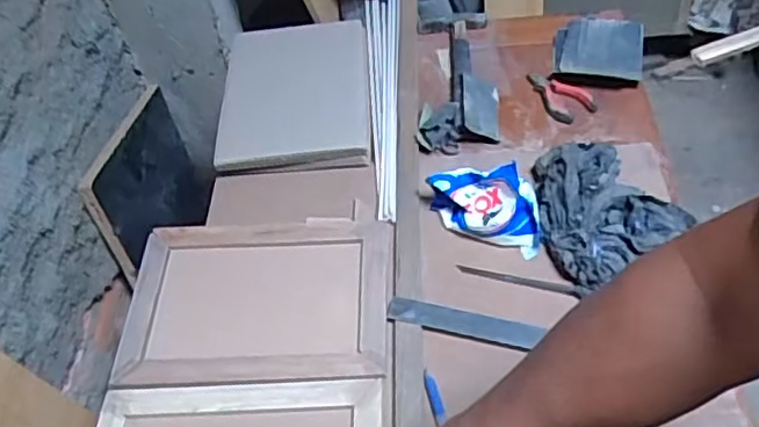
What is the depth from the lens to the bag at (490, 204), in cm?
81.8
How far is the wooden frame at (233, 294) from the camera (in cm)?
78.1
